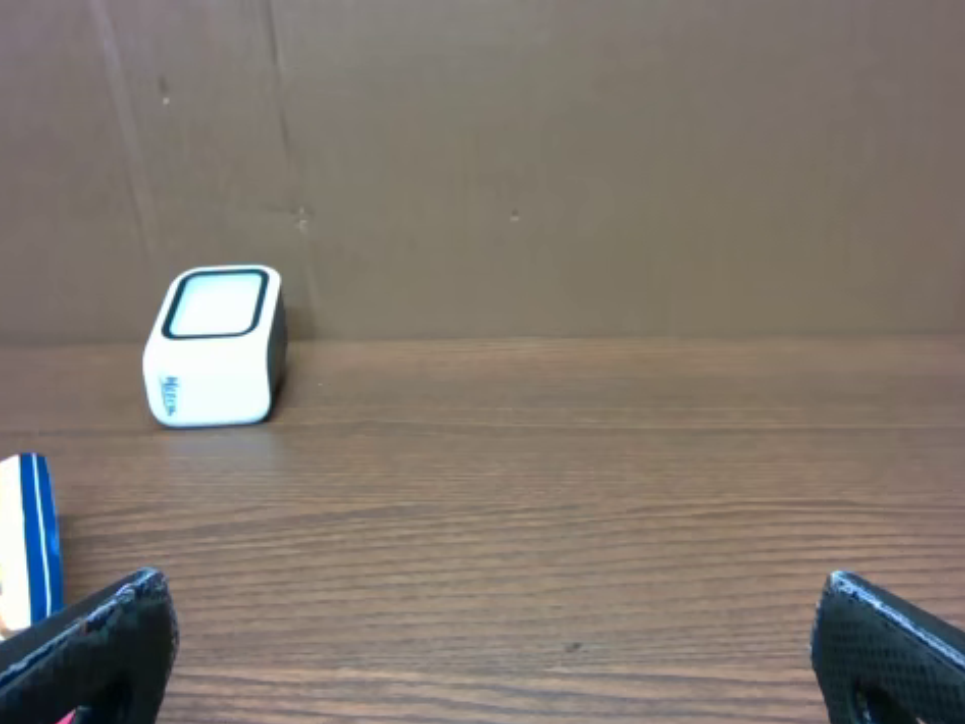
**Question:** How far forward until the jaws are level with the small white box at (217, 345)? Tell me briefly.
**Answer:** 0.373 metres along the approach axis.

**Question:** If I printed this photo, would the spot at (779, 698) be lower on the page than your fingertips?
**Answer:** Yes.

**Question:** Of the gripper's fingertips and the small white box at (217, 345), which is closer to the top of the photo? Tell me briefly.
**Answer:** The small white box at (217, 345) is nearer the top of the photo than the gripper's fingertips.

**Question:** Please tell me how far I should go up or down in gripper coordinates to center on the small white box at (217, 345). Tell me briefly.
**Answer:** It's 0.117 metres down.

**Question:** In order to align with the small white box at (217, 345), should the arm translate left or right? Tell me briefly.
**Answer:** For the small white box at (217, 345), it's left.

